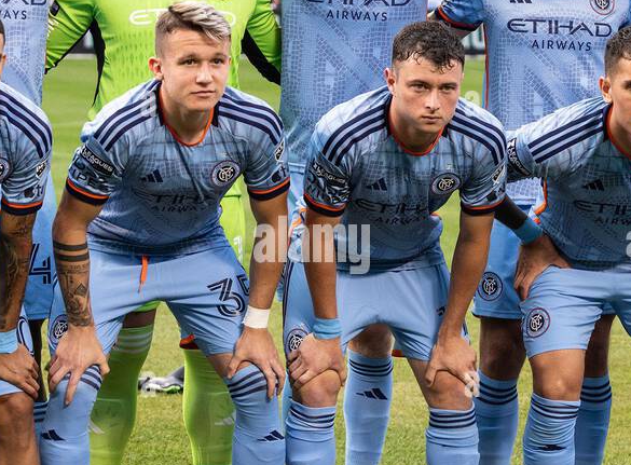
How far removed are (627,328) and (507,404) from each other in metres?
0.68

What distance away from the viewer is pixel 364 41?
690 centimetres

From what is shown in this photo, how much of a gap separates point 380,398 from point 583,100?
59.3 inches

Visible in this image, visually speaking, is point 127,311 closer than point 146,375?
Yes

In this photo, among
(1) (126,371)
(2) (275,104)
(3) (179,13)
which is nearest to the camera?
(3) (179,13)

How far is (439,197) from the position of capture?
6.16 m

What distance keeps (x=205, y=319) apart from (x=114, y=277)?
0.38 metres

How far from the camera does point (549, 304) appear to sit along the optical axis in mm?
6258

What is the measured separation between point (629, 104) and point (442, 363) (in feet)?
3.88

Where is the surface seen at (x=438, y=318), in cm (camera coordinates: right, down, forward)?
(48, 33, 629)

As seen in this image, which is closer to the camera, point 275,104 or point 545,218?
point 545,218

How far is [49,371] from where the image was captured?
5.96 m

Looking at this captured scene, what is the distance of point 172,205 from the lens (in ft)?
19.8

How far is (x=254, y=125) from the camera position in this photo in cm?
590

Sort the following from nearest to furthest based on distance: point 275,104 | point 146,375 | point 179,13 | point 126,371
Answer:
point 179,13 → point 126,371 → point 146,375 → point 275,104

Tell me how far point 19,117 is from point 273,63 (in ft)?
5.67

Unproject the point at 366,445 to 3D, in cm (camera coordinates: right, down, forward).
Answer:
(22, 92, 698)

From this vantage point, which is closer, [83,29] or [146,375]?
[83,29]

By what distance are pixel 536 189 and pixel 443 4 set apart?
90 cm

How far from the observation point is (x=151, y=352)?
1075 centimetres

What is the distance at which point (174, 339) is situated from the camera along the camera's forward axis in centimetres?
1117

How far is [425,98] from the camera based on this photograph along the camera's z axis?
5.79 m

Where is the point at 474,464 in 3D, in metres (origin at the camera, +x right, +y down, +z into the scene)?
(0.61, 0.89, 6.20)
